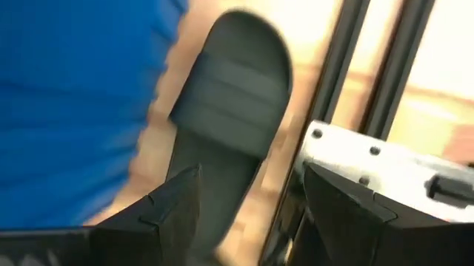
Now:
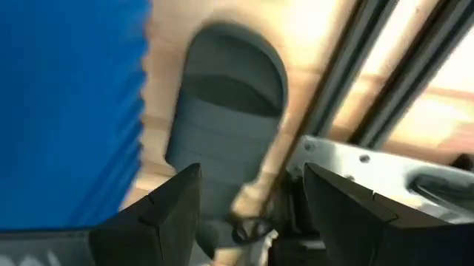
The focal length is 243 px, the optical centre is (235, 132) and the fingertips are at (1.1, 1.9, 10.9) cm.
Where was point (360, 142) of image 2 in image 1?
[366, 133]
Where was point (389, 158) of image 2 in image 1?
[401, 151]
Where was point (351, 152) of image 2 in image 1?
[361, 142]
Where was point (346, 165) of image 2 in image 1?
[358, 159]
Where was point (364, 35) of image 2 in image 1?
[349, 31]
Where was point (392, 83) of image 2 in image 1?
[379, 80]
